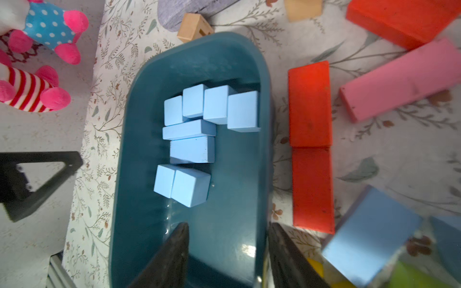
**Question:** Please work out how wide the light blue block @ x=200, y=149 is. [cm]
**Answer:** 2.6 centimetres.

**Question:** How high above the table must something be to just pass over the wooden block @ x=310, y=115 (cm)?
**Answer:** 2.9 centimetres.

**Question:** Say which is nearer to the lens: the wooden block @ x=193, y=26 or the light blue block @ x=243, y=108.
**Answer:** The light blue block.

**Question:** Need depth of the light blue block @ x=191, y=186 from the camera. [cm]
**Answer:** 16.8 centimetres.

